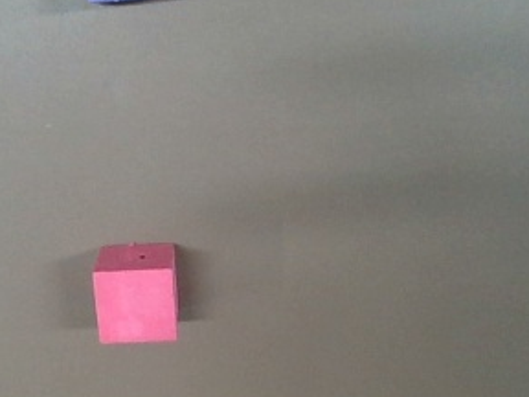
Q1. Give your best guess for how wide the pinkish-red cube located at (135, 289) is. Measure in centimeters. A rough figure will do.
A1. 6 centimeters

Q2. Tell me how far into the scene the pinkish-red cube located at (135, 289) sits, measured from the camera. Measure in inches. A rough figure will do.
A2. Somewhere near 21 inches.

